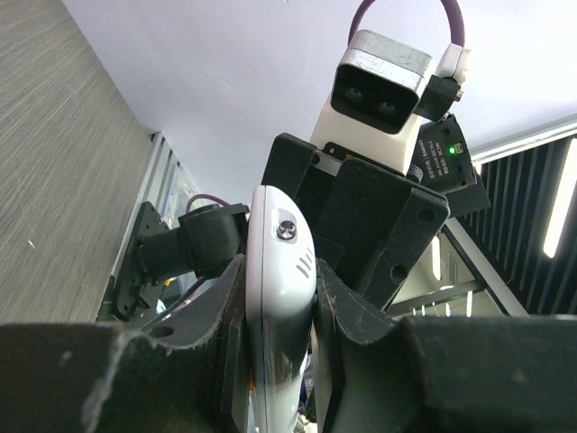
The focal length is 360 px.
Kindly provide the distance between the spot at pixel (x=152, y=263) and the spot at pixel (x=323, y=169).
Options: 13 inches | 27 inches | 6 inches | 3 inches
Answer: 13 inches
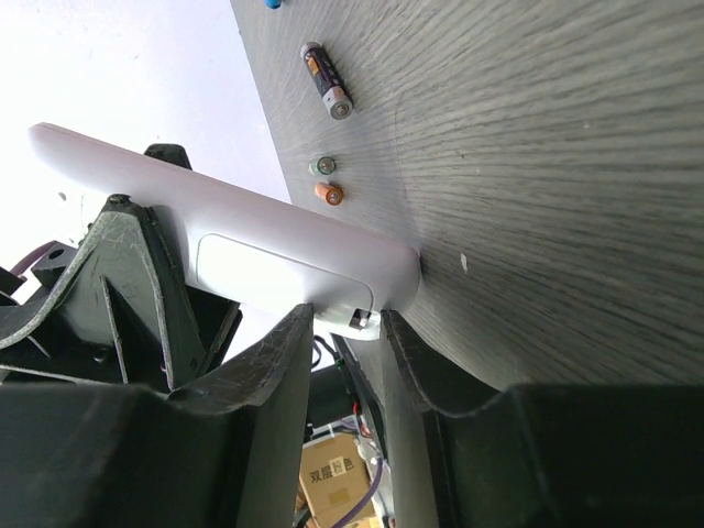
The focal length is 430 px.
Kindly provide the distance between the spot at pixel (x=32, y=314) and the spot at pixel (x=546, y=177).
Options: 19 inches | 12 inches | 8 inches | 31 inches
Answer: 8 inches
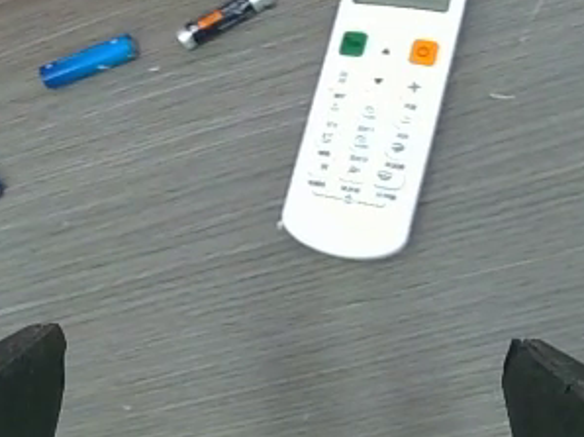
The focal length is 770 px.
Kindly provide the distance between the spot at pixel (x=389, y=434) and the spot at pixel (x=100, y=394).
Options: 2 inches | 1 inch | 4 inches
Answer: 4 inches
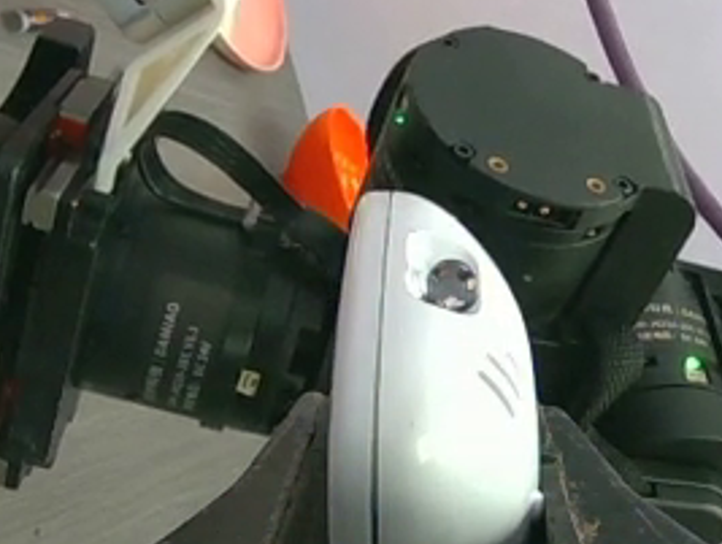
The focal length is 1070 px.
Kindly provide the distance between the spot at pixel (x=247, y=323) and the spot at pixel (x=9, y=169).
Options: 3 inches | 6 inches
Answer: 3 inches
